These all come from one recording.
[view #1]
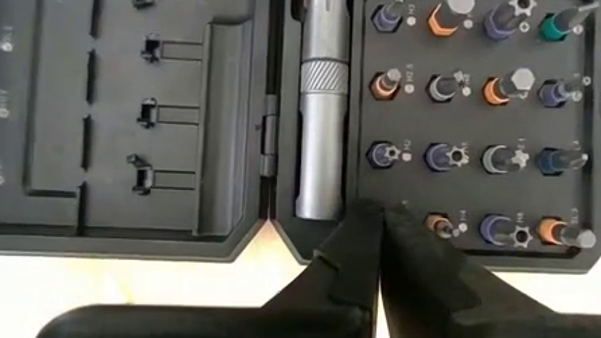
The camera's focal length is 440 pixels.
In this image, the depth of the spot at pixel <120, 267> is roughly 12.6 centimetres.
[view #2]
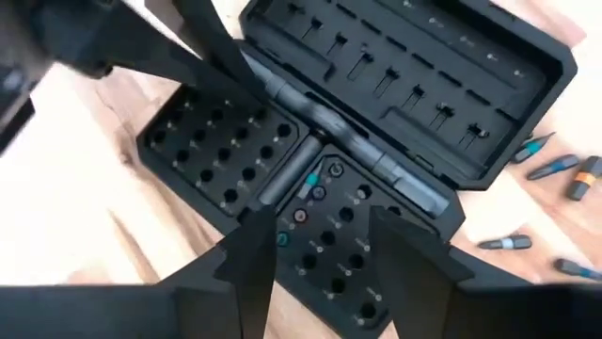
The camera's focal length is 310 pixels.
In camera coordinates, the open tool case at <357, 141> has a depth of 15.9 centimetres.
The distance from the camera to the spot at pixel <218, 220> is 16.2 centimetres.
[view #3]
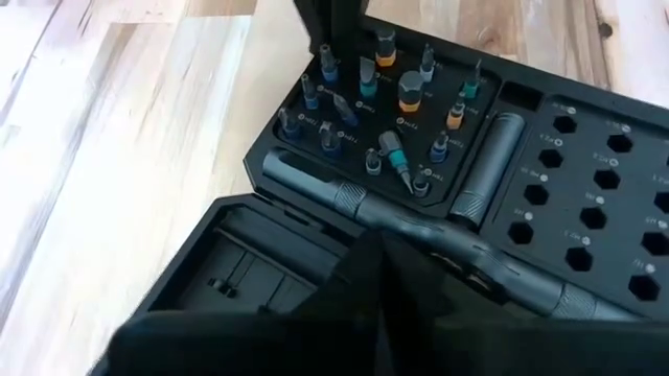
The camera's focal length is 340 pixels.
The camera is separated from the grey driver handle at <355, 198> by 11.4 centimetres.
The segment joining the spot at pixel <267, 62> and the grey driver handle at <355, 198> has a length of 10.0 centimetres.
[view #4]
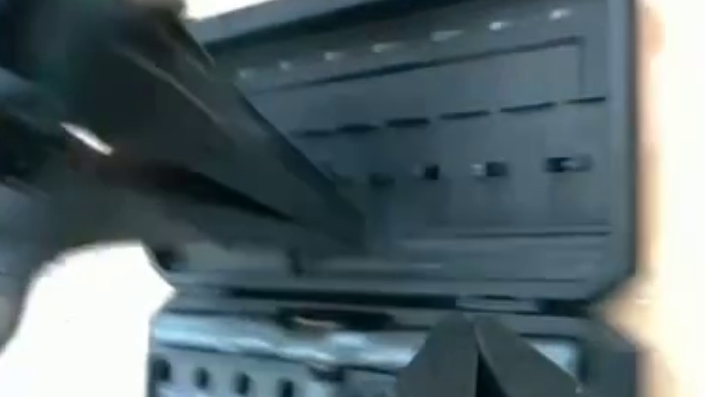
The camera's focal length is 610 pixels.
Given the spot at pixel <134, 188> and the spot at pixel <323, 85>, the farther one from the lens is the spot at pixel <323, 85>.
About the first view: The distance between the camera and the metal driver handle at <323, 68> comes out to 10.5 centimetres.
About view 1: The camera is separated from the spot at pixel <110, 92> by 11.5 centimetres.
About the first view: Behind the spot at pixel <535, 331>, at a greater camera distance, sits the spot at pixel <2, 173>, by 7.9 centimetres.
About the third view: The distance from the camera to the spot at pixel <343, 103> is 12.4 centimetres.
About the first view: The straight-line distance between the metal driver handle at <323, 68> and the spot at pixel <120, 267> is 7.9 centimetres.
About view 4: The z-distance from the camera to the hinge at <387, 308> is 16.5 centimetres.
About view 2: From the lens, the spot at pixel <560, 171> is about 15.9 centimetres away.
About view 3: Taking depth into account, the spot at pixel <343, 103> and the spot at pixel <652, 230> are 10.7 centimetres apart.
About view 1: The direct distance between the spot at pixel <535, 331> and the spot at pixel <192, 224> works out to 9.2 centimetres.
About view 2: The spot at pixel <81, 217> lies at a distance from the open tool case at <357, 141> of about 17.2 centimetres.
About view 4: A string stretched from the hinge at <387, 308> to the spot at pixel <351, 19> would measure 8.6 centimetres.
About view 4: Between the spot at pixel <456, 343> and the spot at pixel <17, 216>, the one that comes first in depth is the spot at pixel <456, 343>.
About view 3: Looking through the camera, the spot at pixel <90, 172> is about 15.9 centimetres away.
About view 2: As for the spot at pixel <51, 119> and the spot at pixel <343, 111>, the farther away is the spot at pixel <51, 119>.
